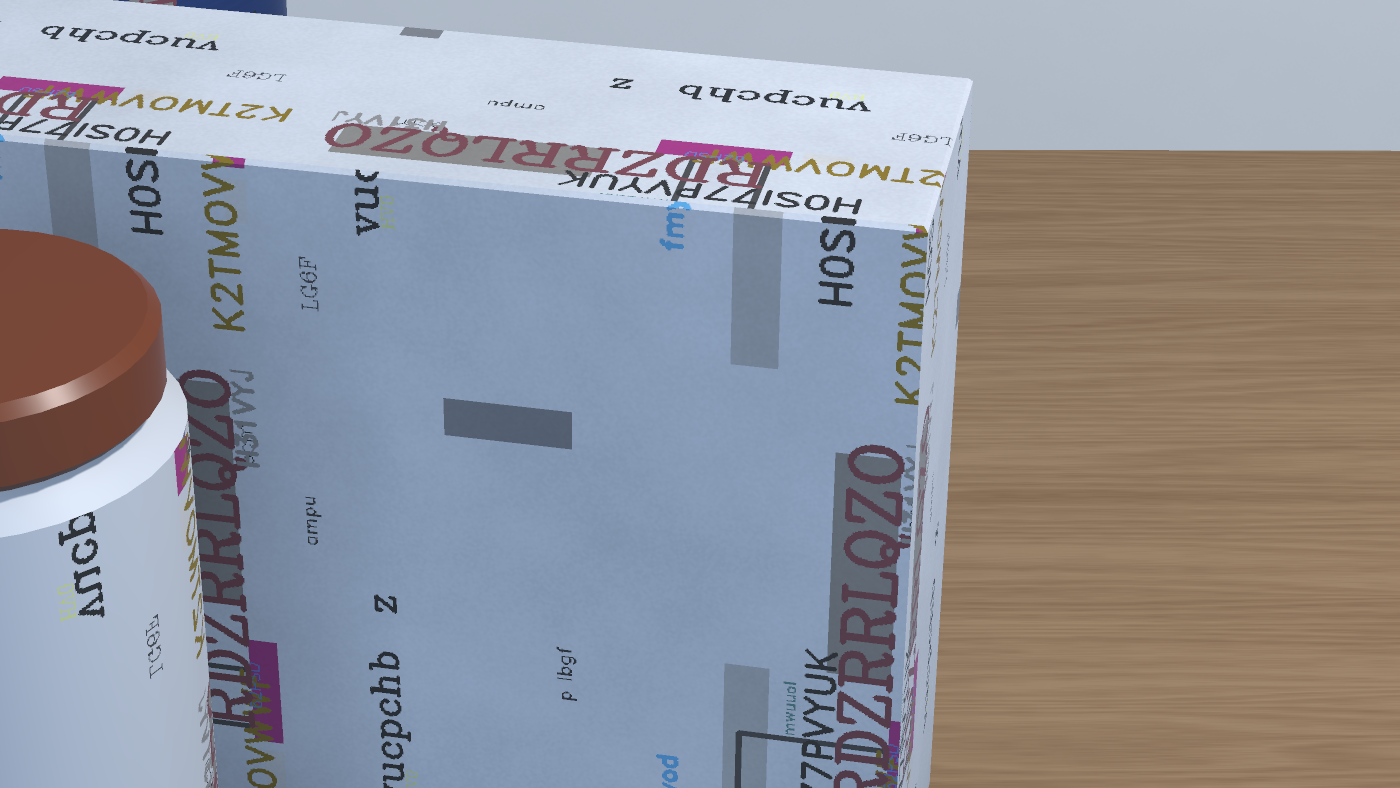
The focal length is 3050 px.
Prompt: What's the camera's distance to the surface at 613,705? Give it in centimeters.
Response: 54.5 cm

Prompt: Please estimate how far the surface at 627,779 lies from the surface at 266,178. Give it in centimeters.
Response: 12.9 cm

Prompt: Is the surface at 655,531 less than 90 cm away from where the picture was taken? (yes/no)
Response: yes

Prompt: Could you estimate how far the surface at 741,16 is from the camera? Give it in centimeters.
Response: 100.5 cm

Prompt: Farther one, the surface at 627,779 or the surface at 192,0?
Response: the surface at 192,0

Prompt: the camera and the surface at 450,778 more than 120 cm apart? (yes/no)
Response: no

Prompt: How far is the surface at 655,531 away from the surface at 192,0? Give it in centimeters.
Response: 18.7 cm

